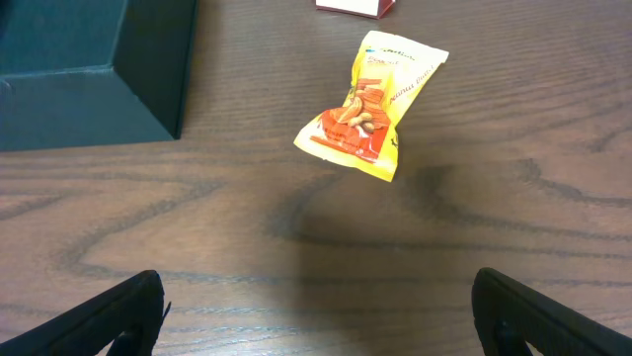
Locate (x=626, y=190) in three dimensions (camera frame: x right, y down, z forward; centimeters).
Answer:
(20.4, 0.9, 20.7)

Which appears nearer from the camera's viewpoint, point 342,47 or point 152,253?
point 152,253

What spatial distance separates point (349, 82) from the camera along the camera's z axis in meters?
0.251

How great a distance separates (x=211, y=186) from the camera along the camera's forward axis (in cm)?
22.1

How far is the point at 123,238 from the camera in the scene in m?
0.210

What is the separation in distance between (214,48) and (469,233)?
0.796ft

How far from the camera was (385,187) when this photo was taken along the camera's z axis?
0.216 m

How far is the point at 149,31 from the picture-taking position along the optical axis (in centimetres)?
20.2

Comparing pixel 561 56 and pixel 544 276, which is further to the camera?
pixel 561 56

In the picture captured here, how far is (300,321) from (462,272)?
101 millimetres

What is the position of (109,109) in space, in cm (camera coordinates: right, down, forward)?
(-12.3, -4.1, 19.1)

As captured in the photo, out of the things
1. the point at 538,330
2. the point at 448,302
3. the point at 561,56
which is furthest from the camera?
the point at 561,56

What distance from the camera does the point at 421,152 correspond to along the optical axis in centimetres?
22.4

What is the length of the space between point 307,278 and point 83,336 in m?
0.139

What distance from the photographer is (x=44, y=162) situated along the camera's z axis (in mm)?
235

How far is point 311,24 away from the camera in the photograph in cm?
27.7

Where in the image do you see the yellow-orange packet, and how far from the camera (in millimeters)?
(370, 104), 200 millimeters

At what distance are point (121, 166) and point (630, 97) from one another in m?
0.375
